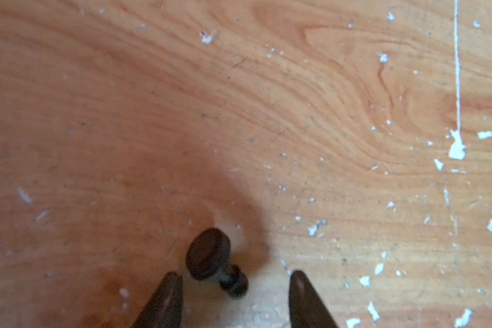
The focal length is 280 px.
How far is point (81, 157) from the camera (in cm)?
8.9
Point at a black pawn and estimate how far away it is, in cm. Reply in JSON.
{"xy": [209, 250], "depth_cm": 9.5}
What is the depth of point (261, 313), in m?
0.104
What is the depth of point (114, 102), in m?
0.092
